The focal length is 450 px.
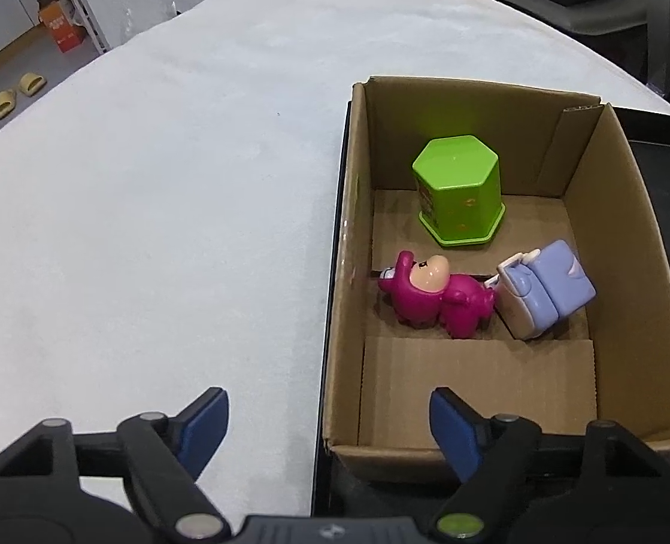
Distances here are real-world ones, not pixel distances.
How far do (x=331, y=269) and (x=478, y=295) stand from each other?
102 mm

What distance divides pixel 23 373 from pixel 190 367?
0.541 feet

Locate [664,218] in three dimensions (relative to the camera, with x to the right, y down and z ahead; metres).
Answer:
(0.265, -0.046, 0.285)

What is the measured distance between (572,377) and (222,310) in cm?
23.1

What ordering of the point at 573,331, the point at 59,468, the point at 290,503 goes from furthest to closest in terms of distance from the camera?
the point at 573,331, the point at 290,503, the point at 59,468

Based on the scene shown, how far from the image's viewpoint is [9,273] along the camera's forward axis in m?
0.359

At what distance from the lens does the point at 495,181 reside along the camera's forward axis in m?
0.256

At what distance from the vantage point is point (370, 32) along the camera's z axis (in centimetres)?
46.0

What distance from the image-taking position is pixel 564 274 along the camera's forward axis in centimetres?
22.3

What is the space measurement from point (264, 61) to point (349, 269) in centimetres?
36.3

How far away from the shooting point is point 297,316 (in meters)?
0.289

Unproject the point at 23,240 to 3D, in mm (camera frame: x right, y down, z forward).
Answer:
(-320, -35, 378)

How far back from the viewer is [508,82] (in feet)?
1.262

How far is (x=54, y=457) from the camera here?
7.1 cm

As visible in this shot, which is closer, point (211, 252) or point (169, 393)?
point (169, 393)

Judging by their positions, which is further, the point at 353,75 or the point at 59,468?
the point at 353,75

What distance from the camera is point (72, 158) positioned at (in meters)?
0.430

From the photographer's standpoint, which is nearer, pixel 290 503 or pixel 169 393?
pixel 290 503

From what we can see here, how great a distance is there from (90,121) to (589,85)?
0.561 m

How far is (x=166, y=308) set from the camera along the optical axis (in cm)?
30.7

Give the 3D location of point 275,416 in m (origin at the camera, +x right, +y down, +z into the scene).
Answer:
(-0.036, 0.087, 0.257)

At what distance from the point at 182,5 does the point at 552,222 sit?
1.548m

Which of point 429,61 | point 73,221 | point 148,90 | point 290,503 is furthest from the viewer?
point 148,90
